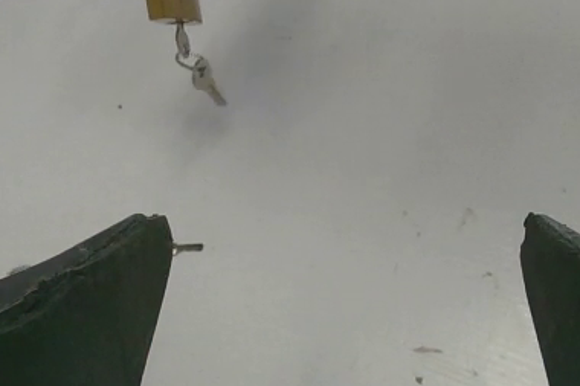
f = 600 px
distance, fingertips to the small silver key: 259 mm
